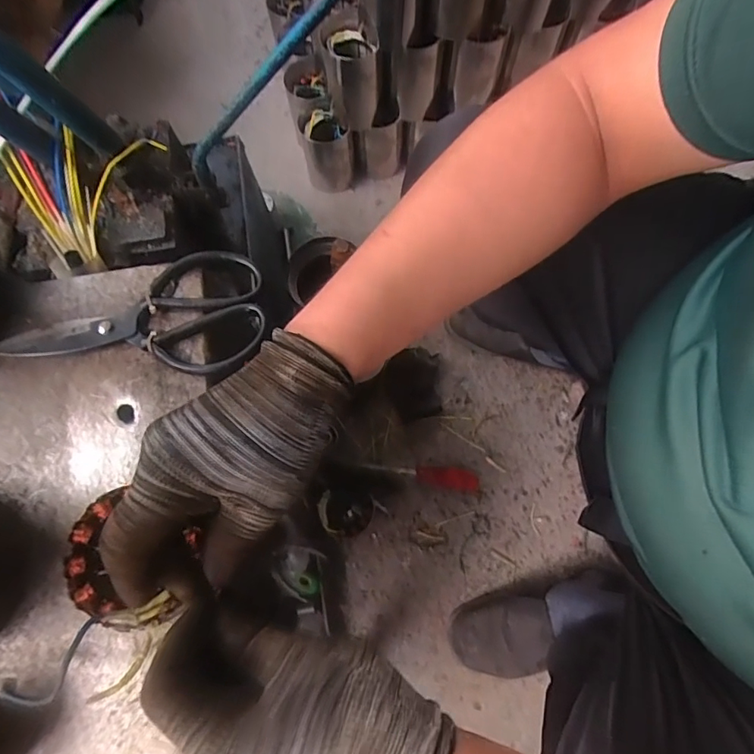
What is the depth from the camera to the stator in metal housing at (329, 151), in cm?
88.3
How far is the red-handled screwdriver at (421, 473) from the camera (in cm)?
75.8
